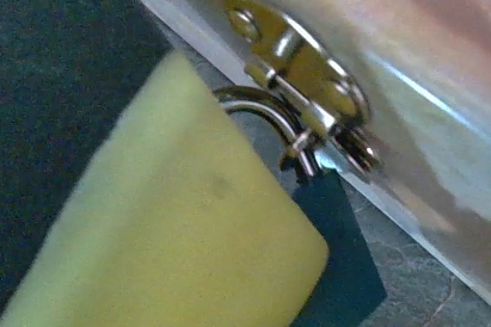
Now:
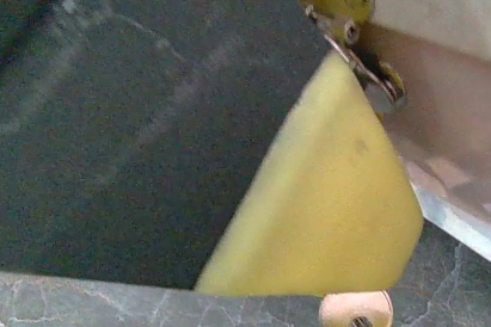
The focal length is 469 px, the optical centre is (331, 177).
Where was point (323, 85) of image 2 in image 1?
moved
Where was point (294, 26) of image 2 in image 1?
moved
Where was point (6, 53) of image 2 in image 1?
out of view
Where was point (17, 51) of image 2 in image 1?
out of view
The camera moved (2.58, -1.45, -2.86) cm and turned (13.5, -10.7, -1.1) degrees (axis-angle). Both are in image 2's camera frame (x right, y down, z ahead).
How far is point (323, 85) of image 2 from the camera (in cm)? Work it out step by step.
Same point in image 1: it moved, so can't triangulate
Depth by eye ≈ 6.1 cm
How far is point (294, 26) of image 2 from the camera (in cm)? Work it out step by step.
Same point in image 1: it moved, so can't triangulate
Depth by eye ≈ 5.9 cm
